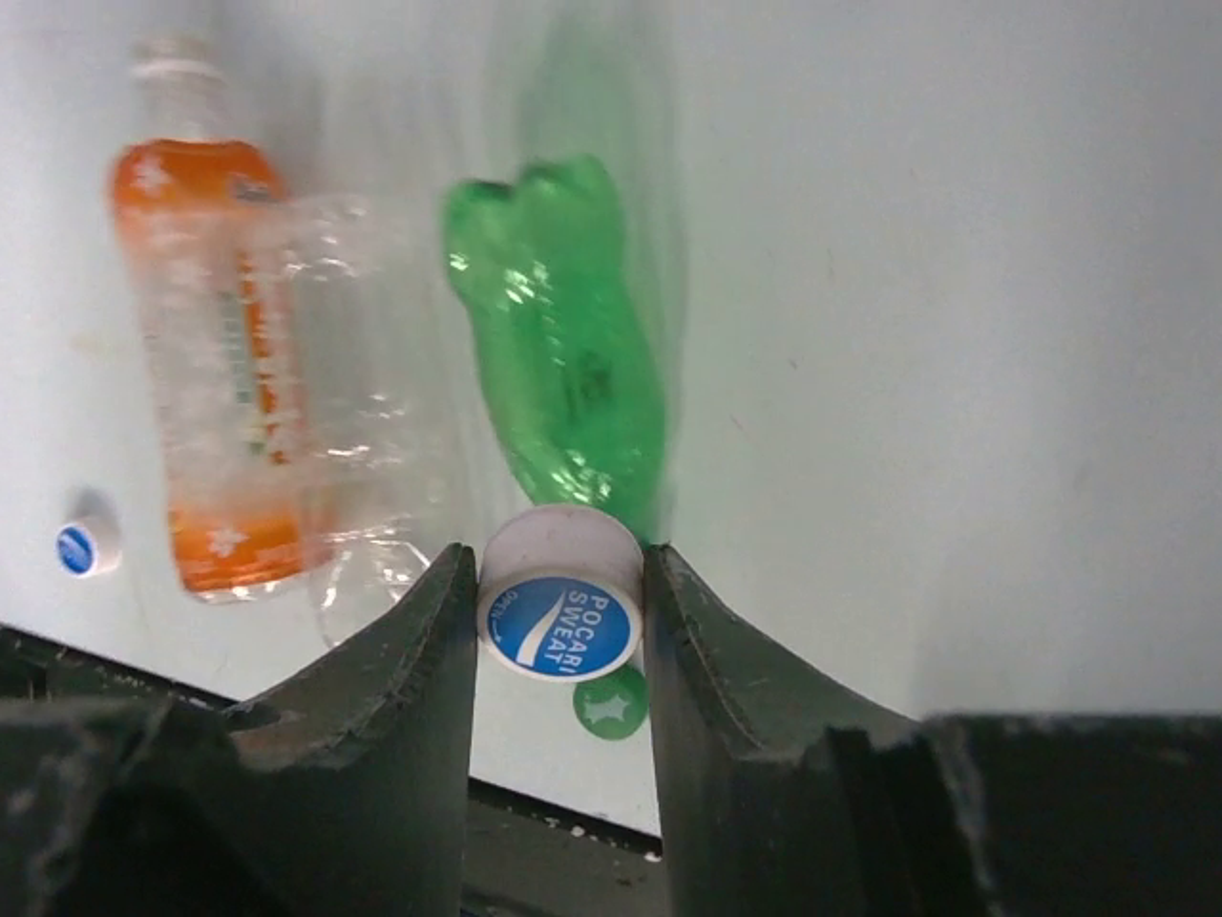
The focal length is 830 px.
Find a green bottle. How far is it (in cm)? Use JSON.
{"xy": [571, 383], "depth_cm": 27.4}
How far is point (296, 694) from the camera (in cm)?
8.3
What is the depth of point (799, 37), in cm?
27.3
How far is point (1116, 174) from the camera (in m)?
0.25
